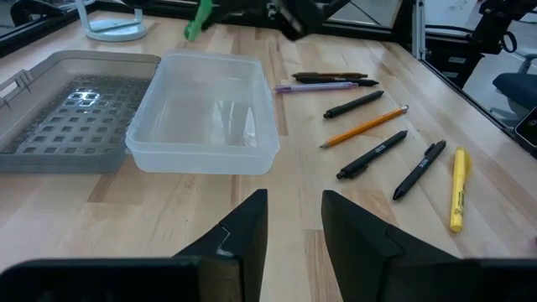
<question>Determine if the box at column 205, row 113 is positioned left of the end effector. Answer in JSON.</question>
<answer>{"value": true}</answer>
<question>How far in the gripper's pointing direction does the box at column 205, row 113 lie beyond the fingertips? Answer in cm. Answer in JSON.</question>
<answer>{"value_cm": 24.4}</answer>
